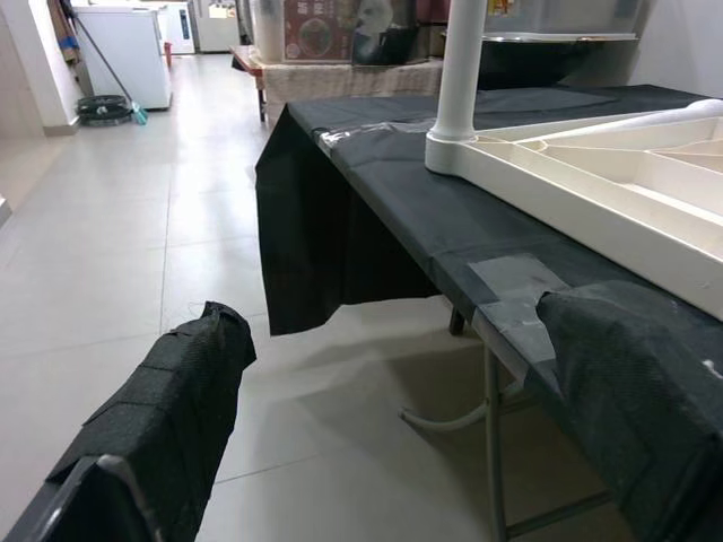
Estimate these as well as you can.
Prompt: How much more remote from the camera is the point at (x=328, y=518) than the point at (x=473, y=51) (inches)? Number only.
Response: 16.5

Prompt: Tell me how far into the scene the point at (x=286, y=321) sits, measured from the camera. [inches] Number only.
Response: 42.6

Prompt: please estimate depth for the point at (x=451, y=35)
[inches] Number only.
Response: 18.2

Prompt: Give the range difference of the point at (x=532, y=41) relative to the point at (x=433, y=236). [inches] Number only.
Response: 23.9

Prompt: Range to the point at (x=497, y=159) (inches)? Number only.
Response: 17.6

Prompt: Q: distance between the point at (x=286, y=321) and the point at (x=451, y=35) (inches)? Number only.
Response: 30.1

Prompt: how far between the point at (x=532, y=41) and the point at (x=473, y=51)
[inches] Number only.
Response: 25.6

Prompt: What's the as-the-crow-flies distance from the point at (x=433, y=236) to the point at (x=497, y=159) (inches)? Number only.
Response: 5.0

